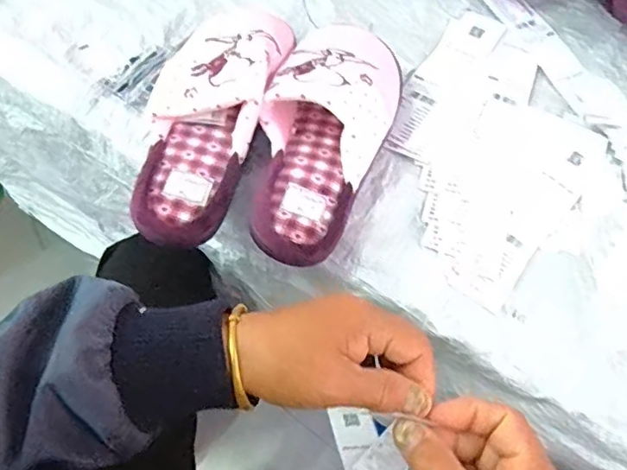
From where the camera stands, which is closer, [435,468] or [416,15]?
[435,468]

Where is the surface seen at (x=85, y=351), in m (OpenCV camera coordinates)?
(-0.121, 0.062, 0.280)

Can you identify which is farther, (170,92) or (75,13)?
(75,13)

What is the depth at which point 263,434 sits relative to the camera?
848mm

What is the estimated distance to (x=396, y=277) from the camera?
0.421 metres

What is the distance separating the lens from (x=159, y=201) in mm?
408

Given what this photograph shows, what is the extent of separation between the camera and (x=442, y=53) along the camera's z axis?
0.528 meters

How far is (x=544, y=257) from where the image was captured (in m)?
0.434

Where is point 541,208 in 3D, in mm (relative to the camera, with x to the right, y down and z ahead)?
(196, -23, 454)

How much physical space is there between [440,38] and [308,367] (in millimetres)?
394

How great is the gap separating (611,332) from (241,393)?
0.285m

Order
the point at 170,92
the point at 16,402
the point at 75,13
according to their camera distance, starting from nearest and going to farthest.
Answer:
1. the point at 16,402
2. the point at 170,92
3. the point at 75,13

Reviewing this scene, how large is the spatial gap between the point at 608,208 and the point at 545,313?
0.119m

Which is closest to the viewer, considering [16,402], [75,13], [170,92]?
[16,402]

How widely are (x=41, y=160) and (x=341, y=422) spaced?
0.422 m

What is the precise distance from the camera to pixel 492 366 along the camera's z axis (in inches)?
15.82

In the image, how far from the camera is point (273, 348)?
0.296 meters

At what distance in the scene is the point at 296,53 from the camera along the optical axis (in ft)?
1.535

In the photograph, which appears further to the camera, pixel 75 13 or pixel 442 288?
pixel 75 13

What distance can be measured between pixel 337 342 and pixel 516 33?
416 mm

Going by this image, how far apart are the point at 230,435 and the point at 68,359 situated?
609 millimetres

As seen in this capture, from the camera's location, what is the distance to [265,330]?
0.303 meters

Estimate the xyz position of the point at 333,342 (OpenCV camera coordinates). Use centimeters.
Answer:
(1.1, 6.0, 29.6)
